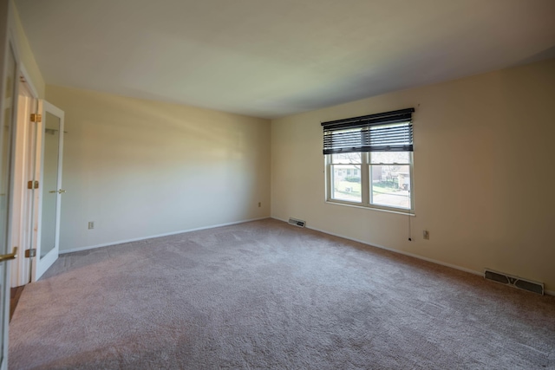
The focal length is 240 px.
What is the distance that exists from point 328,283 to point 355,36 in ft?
8.21

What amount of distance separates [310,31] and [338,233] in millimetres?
3417

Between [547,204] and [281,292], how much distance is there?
294 cm

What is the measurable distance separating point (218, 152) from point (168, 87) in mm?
1785

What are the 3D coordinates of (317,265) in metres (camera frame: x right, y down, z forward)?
(0.54, 1.07, 3.14)

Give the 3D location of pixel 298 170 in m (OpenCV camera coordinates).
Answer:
(0.47, -0.33, 5.24)

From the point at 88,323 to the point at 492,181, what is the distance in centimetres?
438

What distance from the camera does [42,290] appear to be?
2455 mm

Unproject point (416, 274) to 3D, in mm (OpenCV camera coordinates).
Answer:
(1712, 1099, 2902)

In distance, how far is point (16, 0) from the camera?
169cm

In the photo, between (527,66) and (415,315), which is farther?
(527,66)

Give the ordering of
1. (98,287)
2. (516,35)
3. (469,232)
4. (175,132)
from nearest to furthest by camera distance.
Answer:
(516,35) → (98,287) → (469,232) → (175,132)

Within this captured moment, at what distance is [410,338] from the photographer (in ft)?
5.91

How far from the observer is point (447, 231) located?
3168 millimetres

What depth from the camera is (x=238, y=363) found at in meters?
1.56

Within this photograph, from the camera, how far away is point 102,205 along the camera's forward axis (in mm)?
3834

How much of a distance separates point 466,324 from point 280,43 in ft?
9.71

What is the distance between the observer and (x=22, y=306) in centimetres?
217

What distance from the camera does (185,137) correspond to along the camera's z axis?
461cm

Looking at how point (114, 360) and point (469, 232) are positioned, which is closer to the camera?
point (114, 360)

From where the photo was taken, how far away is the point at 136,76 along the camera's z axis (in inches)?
121

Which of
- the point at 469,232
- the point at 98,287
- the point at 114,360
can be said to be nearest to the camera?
the point at 114,360

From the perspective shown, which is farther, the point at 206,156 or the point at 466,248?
the point at 206,156
